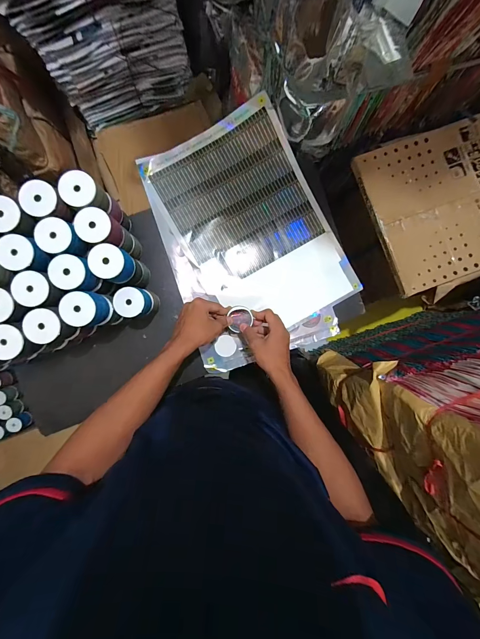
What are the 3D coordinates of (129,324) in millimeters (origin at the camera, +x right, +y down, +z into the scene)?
(-252, 12, 639)

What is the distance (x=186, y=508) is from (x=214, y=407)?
0.129 meters

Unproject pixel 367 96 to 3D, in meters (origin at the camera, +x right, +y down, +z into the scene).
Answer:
(0.248, -0.435, 0.545)

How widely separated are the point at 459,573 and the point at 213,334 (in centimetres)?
70.3

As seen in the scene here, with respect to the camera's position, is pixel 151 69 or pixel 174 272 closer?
pixel 174 272

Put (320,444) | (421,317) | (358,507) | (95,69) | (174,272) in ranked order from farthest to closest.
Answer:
(421,317) > (95,69) > (174,272) > (320,444) > (358,507)

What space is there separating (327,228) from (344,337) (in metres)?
0.883

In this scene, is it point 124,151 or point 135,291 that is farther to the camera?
point 124,151

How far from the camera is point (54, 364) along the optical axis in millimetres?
619

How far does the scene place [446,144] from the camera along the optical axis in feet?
2.085

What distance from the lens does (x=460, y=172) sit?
2.095ft

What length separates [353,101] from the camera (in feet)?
1.795

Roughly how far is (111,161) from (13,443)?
3.730ft

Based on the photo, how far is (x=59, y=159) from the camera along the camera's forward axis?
0.976m

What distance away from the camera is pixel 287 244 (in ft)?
2.146

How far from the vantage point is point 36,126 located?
0.944 meters

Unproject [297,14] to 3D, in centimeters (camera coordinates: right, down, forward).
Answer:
(8.9, -47.6, 43.6)

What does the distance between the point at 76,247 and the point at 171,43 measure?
2.338 ft

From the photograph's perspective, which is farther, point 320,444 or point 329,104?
point 329,104

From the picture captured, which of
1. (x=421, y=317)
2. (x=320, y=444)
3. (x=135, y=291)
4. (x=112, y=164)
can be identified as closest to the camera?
(x=320, y=444)

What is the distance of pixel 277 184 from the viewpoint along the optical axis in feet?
2.119

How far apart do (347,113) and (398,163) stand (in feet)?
0.537

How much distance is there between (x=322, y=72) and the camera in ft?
1.485
